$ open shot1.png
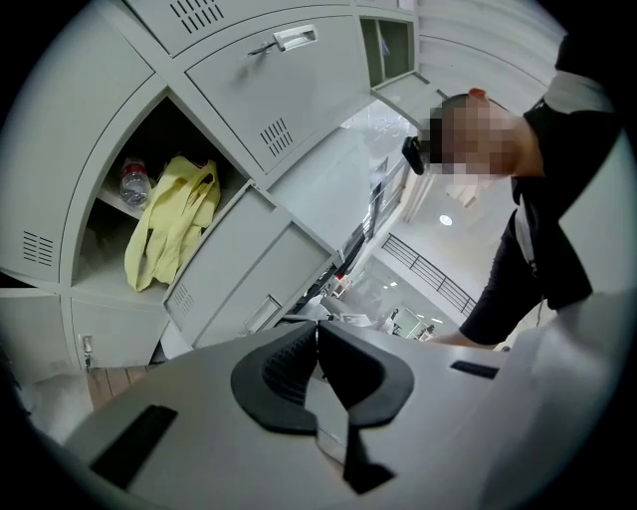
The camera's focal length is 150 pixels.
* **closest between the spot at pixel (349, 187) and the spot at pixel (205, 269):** the spot at pixel (205, 269)
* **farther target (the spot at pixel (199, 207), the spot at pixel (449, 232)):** the spot at pixel (449, 232)
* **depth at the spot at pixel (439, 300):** 5.19 m
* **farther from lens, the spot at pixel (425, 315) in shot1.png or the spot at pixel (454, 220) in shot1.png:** the spot at pixel (425, 315) in shot1.png
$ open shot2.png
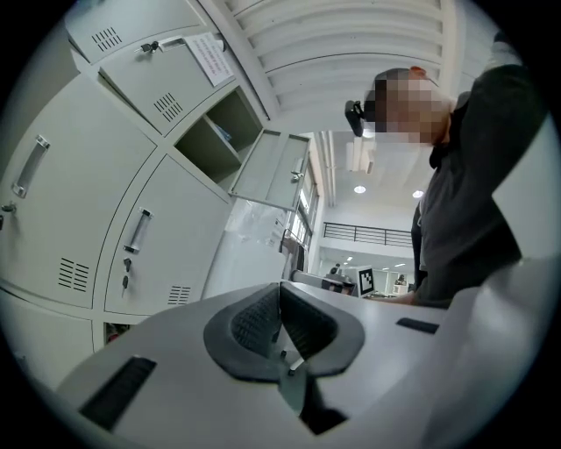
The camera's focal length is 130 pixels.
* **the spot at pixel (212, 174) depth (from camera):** 0.64 m
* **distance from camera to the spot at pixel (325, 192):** 5.99 m
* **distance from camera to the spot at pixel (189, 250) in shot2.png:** 0.36 m
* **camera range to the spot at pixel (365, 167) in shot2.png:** 4.42 m
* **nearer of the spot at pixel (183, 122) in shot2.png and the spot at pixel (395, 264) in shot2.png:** the spot at pixel (183, 122) in shot2.png
